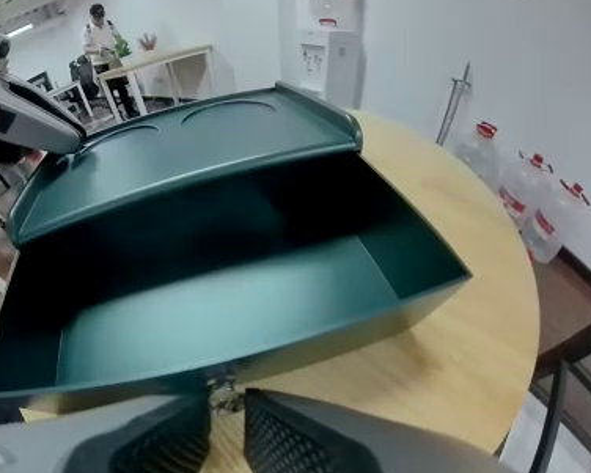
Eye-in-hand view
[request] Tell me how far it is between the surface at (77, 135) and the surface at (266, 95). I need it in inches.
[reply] My estimate is 7.2 in.
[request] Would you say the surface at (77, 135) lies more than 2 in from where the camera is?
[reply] yep
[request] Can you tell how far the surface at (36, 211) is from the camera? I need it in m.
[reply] That's 0.104 m.
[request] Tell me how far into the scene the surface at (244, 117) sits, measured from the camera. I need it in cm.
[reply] The camera is 18.7 cm from the surface at (244, 117).
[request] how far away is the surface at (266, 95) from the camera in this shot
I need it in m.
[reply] That's 0.227 m.
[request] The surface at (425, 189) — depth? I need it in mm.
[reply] 274 mm.
